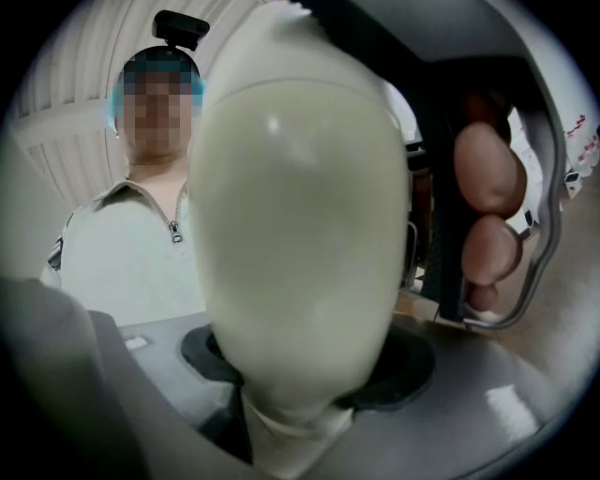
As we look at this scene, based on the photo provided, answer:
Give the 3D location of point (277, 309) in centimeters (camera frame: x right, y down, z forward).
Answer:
(-1.4, 3.5, 6.3)

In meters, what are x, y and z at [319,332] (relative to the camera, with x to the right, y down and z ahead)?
(0.007, 0.049, 0.063)

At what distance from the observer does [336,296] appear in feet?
0.205

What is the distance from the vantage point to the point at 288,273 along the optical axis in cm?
6.1

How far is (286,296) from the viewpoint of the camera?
0.062 metres

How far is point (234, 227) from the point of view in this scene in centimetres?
6.1

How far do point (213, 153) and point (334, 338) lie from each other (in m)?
0.120

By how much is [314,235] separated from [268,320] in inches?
1.89

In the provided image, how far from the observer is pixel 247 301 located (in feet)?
0.209

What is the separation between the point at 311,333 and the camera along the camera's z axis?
0.208 ft

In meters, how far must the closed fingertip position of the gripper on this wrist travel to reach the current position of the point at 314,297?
0.052

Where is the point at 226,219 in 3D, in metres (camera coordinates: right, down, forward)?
(-0.037, -0.008, 0.062)

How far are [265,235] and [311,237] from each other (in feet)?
0.065

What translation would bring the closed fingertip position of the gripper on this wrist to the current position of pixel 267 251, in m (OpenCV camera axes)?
(-0.010, -0.046, -0.046)

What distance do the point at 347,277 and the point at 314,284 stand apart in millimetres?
16

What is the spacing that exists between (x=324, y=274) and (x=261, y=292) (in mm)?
31

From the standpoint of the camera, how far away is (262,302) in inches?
2.48

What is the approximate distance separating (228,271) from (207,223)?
0.088 ft

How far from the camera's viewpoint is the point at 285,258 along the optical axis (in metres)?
0.061

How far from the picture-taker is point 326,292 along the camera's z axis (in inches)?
2.44
